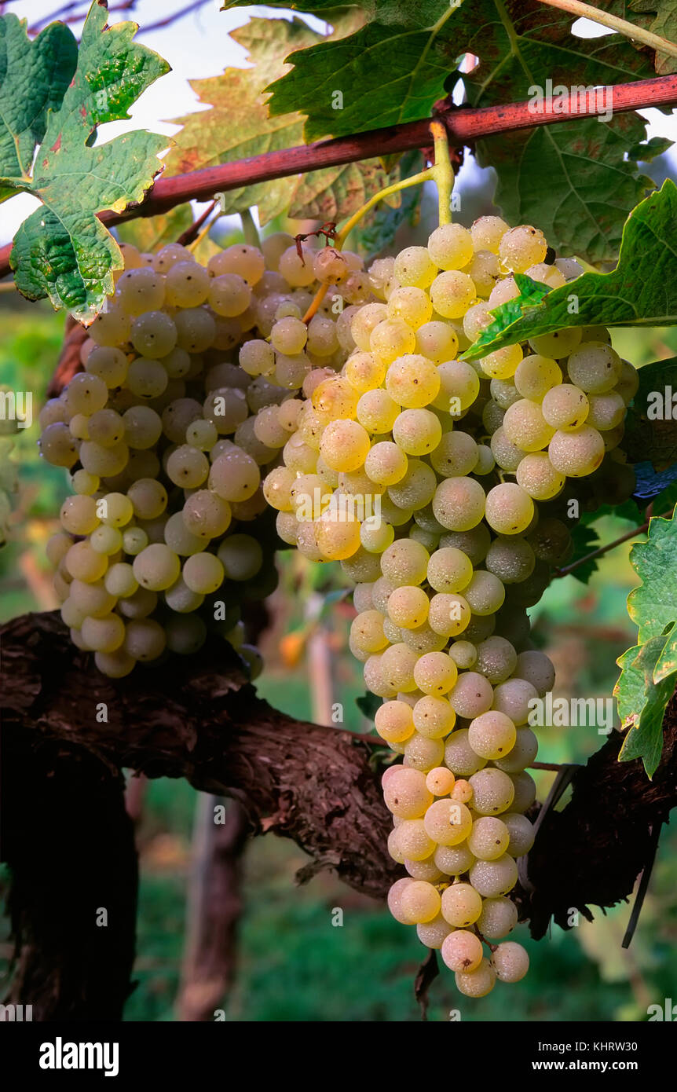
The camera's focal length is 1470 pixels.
Which is nearer to us in this shot, the grape leaf at (266, 132) or the white grape bunch at (455, 555)? white grape bunch
What is the distance between the camera and the leaf stem at (356, 221) (centimetres)? 44.2
What's the 3D distance the leaf stem at (356, 221) to the white grape bunch at (455, 555) (centimetres)? 11.4
From this vantage point, how far off is the point at (502, 916) (centimetres)? 39.3
Looking at this photo, is the point at (12, 844) or the point at (34, 275) farther from where the picture was taken? point at (12, 844)
Can you tell how far the point at (642, 170) is from the camera (centimetres)? 49.7
